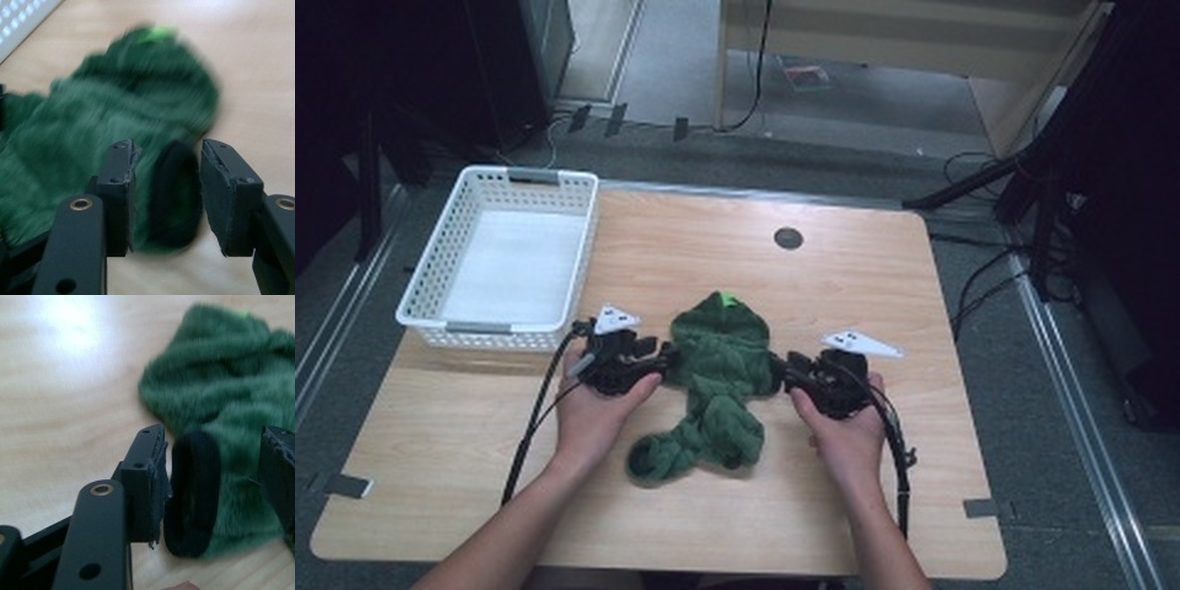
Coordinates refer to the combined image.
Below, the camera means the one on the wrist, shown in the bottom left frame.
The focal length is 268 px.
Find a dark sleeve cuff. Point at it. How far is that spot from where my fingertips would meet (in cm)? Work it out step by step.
Where the fingertips would meet: at (209, 460), depth ≈ 11.4 cm
Dark sleeve cuff: at (192, 492), depth ≈ 10.3 cm
Ahead = object depth - fingertip depth = 10.3 - 11.4 = -1.1 cm
Right of the fingertips ≈ -0.8 cm
Down from the fingertips ≈ 1.2 cm
Distance = sqrt(ahead^2 + right^2 + down^2) = sqrt((-1.1)^2 + (-0.8)^2 + 1.2^2) = 1.8 cm
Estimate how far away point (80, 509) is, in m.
0.063
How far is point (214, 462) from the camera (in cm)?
10.5
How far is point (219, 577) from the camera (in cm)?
11.7
